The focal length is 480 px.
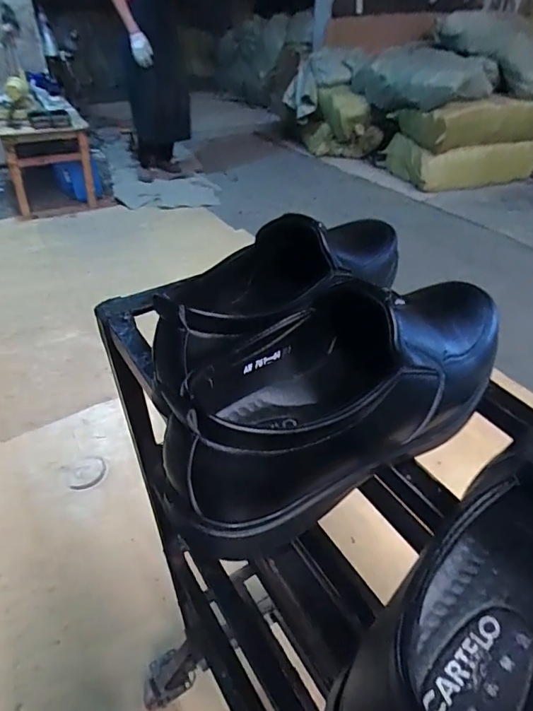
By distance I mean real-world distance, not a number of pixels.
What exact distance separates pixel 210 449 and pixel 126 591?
1272mm

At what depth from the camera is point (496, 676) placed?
0.189 m

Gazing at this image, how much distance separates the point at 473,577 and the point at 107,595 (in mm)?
1294

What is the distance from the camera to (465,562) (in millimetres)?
224

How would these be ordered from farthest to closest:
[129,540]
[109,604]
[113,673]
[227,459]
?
[129,540] > [109,604] > [113,673] > [227,459]

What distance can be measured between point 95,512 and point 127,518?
0.105 m

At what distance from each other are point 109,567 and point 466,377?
129.7 cm

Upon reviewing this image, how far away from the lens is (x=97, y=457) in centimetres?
165.0

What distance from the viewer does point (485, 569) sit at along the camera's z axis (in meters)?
0.222

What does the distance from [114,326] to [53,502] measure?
4.244ft

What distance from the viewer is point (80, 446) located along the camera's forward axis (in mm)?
1691

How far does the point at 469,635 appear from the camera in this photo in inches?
7.94

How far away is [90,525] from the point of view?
1.415 m

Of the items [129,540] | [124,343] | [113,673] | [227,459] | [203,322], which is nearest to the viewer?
[227,459]

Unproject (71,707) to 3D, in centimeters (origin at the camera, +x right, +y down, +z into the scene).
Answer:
(-44.1, 79.4, 107.7)

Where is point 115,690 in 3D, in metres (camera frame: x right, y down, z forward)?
(-0.344, 0.764, 1.086)

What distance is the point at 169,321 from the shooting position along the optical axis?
0.937ft

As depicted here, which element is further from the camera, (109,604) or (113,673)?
(109,604)

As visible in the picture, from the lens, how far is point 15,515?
1455mm

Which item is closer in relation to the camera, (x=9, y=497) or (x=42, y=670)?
(x=42, y=670)

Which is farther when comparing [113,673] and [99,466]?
[99,466]

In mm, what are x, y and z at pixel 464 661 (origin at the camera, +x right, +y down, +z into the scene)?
(81, 125, 194)

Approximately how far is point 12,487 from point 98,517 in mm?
338
